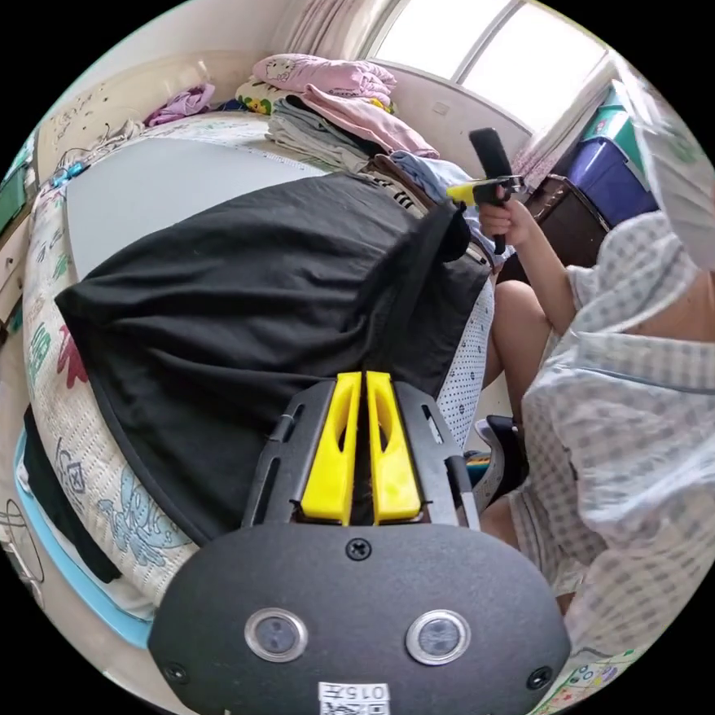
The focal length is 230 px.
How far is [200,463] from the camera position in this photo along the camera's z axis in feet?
0.423

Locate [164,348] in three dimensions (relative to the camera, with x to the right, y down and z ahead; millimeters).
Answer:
(-160, -10, 150)

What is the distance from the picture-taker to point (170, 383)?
0.145 meters

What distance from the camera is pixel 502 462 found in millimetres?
460

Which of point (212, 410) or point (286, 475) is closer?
point (286, 475)

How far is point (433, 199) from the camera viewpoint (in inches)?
17.60

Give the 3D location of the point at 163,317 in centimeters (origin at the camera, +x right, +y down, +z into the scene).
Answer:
(-17.3, -3.8, 15.8)

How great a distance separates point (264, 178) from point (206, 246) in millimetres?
271

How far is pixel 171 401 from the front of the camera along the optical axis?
0.459ft

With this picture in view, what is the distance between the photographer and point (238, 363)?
165mm

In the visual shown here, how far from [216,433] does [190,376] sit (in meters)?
0.049

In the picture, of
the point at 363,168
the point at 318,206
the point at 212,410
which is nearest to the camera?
the point at 212,410

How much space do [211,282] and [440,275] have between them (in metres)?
0.287

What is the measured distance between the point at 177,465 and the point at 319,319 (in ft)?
0.556

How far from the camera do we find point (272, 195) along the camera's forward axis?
0.904 ft

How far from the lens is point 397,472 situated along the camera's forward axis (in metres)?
0.068

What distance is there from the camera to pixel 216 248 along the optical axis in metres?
0.204

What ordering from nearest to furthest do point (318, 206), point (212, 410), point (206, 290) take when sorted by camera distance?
1. point (212, 410)
2. point (206, 290)
3. point (318, 206)

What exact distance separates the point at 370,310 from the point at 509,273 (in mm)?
1158

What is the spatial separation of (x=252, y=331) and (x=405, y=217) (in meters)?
0.348

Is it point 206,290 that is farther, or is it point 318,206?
point 318,206

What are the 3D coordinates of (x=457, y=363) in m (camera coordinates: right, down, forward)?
(0.116, 0.006, 0.250)

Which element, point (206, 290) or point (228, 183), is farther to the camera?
point (228, 183)
